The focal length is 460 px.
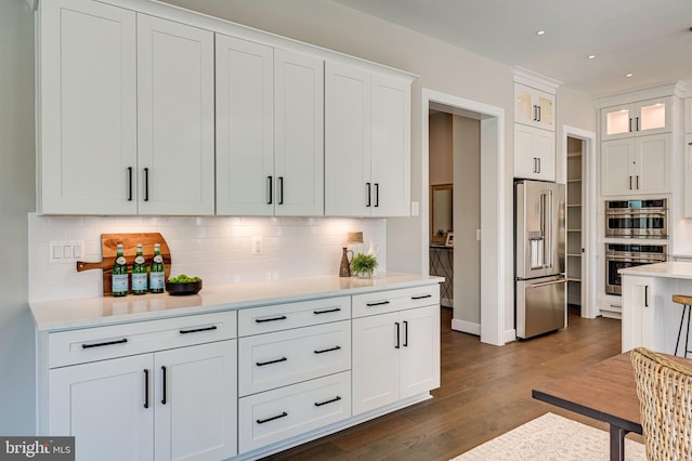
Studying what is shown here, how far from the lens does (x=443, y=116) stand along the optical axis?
22.7 feet

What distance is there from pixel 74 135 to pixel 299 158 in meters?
1.26

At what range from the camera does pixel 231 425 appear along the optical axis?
2.39 m

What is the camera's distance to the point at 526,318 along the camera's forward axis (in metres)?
5.10

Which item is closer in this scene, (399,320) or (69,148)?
(69,148)

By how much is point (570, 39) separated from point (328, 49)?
248 centimetres

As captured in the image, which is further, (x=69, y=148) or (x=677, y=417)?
(x=69, y=148)

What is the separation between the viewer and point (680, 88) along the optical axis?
5805 millimetres

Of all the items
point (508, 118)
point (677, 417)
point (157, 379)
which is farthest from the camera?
point (508, 118)

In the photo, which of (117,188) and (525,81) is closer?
(117,188)

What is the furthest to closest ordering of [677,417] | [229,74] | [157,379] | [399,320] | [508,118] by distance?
[508,118], [399,320], [229,74], [157,379], [677,417]

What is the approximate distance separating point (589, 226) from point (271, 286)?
525 cm

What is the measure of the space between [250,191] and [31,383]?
1.56 meters

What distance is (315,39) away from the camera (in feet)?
11.1

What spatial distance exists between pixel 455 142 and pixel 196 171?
149 inches

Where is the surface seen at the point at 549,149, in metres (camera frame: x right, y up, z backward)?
(2.50, 0.99, -5.60)

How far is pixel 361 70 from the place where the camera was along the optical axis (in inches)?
129

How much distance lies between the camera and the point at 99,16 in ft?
7.34

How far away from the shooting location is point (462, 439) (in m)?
2.83

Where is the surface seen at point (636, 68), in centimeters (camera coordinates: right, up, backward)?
(332, 185, -520)

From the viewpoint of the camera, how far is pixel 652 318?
3867mm

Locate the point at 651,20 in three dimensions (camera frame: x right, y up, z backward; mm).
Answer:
(2591, 1787, -3862)

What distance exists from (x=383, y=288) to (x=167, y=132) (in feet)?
5.35
